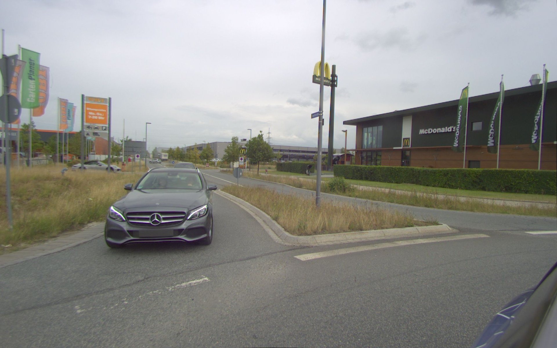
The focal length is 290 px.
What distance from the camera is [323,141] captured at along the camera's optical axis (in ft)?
29.7

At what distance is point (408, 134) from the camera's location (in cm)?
4280

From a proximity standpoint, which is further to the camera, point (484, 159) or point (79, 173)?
point (484, 159)

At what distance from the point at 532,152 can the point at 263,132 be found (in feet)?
90.0

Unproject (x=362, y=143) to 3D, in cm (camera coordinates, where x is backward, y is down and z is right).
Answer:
(-5254, -470, 1596)

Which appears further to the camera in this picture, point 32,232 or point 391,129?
point 391,129

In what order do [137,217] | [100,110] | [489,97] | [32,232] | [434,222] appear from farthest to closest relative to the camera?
[489,97], [100,110], [434,222], [32,232], [137,217]

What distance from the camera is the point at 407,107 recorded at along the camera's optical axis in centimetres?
4072

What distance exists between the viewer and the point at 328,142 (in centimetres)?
5617

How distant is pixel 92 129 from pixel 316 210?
89.0 ft

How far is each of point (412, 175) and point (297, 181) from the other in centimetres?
1029

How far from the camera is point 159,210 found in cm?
475

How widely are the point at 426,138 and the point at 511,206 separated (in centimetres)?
3096

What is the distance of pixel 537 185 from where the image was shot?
18.8m

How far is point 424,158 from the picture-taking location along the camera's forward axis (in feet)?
132

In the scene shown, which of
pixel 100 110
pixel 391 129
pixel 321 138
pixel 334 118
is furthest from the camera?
pixel 334 118

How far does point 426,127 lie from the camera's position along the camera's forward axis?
39.8 meters

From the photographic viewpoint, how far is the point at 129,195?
5259mm

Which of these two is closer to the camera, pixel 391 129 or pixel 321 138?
pixel 321 138

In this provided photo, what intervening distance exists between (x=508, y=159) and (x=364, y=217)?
32.2 meters

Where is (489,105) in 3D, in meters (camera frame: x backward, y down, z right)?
(-32.46, -7.09, 24.22)

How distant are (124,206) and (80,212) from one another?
4058 millimetres

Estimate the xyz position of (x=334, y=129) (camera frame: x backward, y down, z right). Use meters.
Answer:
(-56.24, -7.75, 11.66)
